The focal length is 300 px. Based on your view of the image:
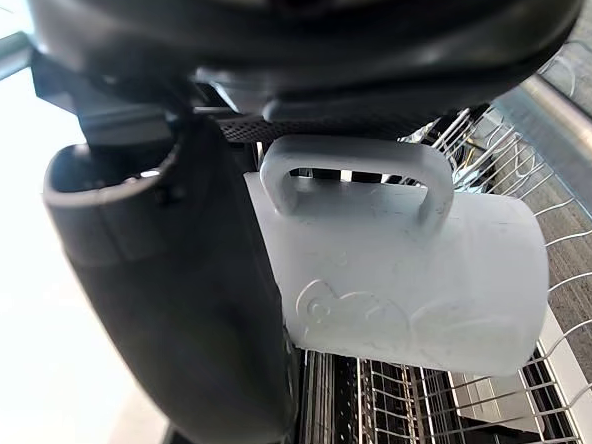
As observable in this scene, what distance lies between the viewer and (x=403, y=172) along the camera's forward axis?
80mm

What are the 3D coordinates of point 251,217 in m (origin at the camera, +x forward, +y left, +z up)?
(0.061, 0.009, 0.001)

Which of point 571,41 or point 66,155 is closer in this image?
point 66,155

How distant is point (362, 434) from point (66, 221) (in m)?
0.433

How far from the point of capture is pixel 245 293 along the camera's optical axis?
61 millimetres

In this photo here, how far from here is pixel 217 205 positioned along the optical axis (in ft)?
0.177

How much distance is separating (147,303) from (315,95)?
48 millimetres

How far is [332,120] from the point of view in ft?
0.226

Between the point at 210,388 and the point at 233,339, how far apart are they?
0.040 ft

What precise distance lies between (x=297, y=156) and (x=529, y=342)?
0.094 m

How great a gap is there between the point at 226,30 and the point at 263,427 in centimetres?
8.3

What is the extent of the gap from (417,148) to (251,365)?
0.066 meters

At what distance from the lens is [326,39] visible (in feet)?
0.153

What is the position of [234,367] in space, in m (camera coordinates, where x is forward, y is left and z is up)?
(0.064, 0.013, -0.031)

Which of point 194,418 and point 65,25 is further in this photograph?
point 194,418

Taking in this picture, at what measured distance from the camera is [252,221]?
0.061 meters

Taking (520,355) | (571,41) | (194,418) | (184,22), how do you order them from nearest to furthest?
1. (184,22)
2. (194,418)
3. (520,355)
4. (571,41)

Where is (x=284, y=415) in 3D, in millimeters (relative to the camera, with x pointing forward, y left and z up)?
(76, 3, -49)

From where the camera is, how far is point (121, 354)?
0.183 ft

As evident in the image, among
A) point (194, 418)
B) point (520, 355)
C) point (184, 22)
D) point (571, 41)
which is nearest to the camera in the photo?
point (184, 22)

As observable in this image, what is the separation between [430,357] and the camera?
0.320 ft

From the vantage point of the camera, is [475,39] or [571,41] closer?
[475,39]

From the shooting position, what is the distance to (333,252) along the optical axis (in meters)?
0.100
